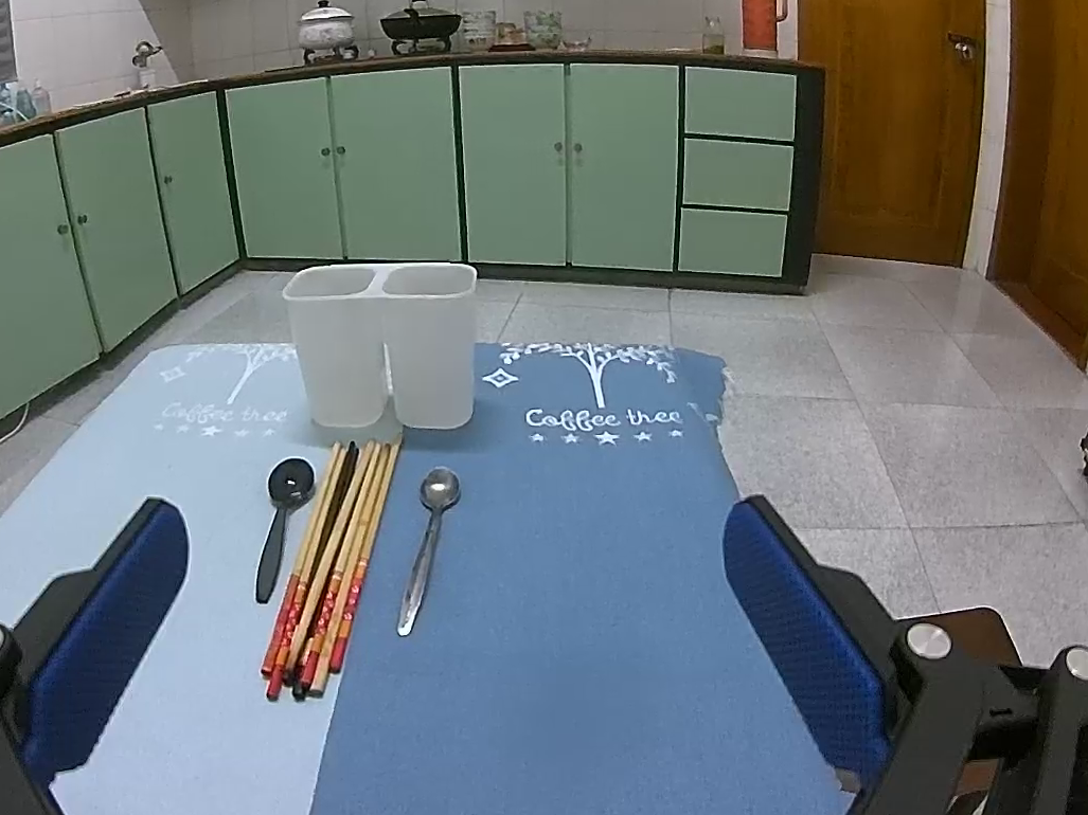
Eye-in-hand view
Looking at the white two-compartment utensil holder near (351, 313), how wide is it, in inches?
5.6in
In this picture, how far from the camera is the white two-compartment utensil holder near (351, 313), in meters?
0.495m
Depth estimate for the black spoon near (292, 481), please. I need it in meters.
0.465m
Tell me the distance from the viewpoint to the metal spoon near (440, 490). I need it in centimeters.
45.3cm
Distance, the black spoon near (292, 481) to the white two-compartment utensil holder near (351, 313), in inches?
5.3in
